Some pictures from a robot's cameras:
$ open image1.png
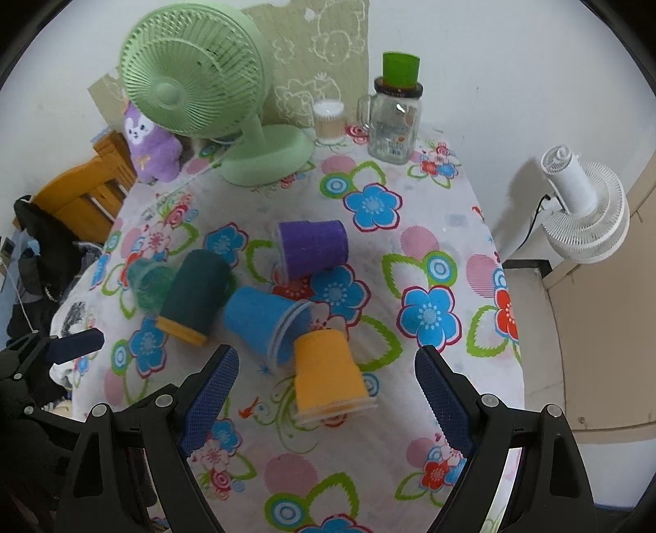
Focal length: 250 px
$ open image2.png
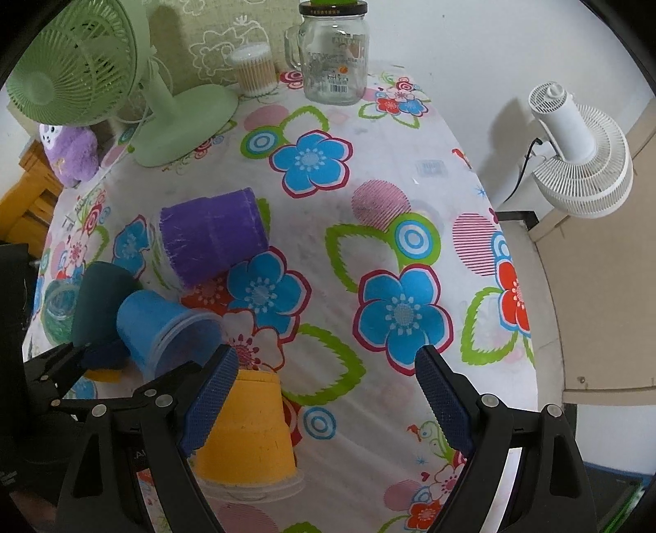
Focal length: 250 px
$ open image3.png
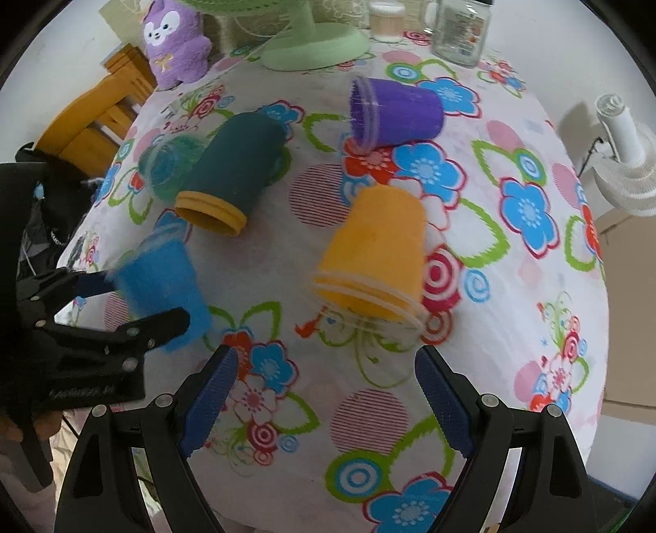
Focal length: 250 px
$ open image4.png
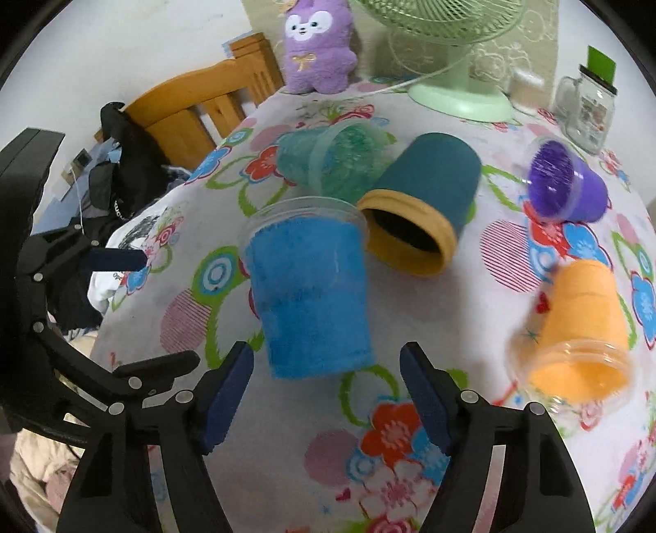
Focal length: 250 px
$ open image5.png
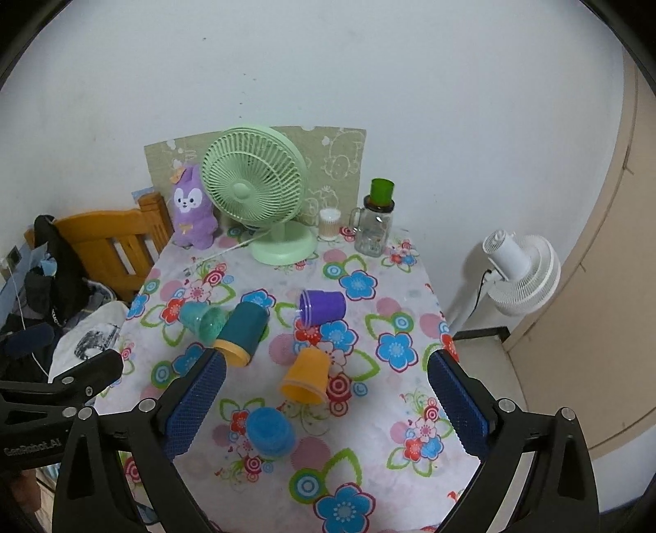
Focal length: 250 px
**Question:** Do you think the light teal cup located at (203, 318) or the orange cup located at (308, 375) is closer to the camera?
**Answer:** The orange cup.

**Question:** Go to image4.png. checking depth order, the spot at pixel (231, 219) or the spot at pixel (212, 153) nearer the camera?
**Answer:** The spot at pixel (231, 219).

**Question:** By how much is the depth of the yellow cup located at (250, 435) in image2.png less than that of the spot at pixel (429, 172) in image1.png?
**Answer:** 251 millimetres.

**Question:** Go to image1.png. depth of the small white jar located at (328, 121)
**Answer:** Approximately 371 millimetres.

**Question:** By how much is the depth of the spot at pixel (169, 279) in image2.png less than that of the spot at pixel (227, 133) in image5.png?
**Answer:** 144 millimetres.

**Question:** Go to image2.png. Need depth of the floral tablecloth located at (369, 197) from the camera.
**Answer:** Approximately 218 millimetres.

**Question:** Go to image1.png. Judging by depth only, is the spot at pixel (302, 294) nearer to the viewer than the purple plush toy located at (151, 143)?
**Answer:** Yes.

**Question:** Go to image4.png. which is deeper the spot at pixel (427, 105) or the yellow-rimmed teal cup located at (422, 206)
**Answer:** The spot at pixel (427, 105).

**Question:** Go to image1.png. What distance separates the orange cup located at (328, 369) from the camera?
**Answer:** Approximately 206 millimetres.

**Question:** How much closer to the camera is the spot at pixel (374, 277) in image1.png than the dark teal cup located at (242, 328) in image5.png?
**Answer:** 100 millimetres.

